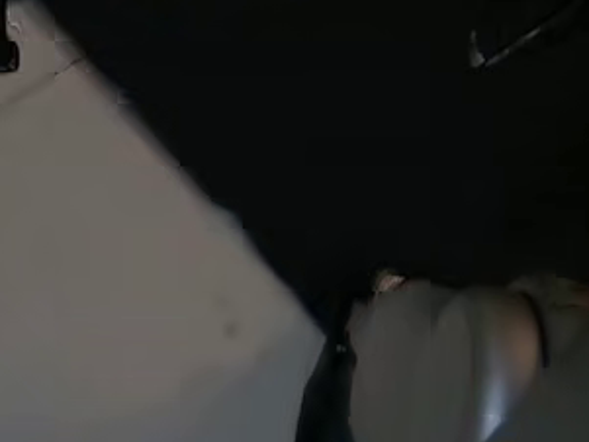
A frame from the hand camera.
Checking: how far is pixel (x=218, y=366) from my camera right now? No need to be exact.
585mm.
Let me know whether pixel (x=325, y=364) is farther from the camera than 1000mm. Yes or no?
No
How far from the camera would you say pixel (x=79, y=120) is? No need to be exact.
The depth is 665mm.
